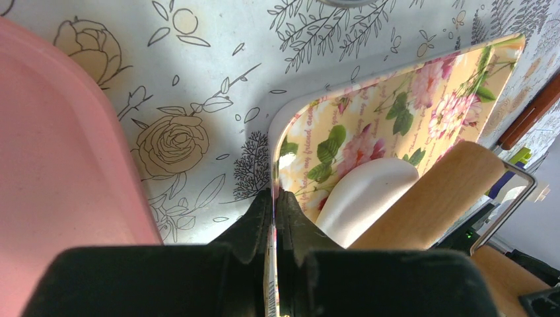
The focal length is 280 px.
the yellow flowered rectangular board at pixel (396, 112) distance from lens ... 0.176 metres.
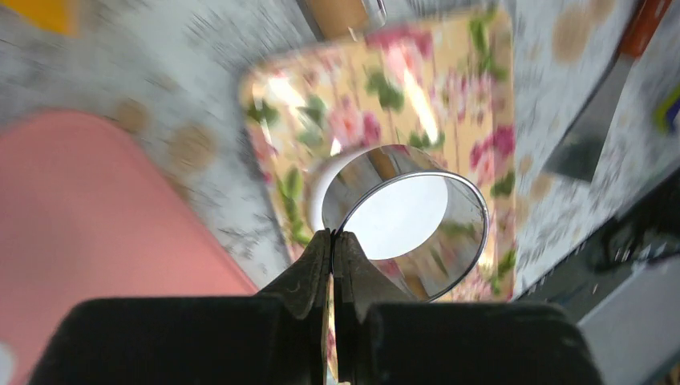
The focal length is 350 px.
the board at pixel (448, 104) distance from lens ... 0.280 metres.
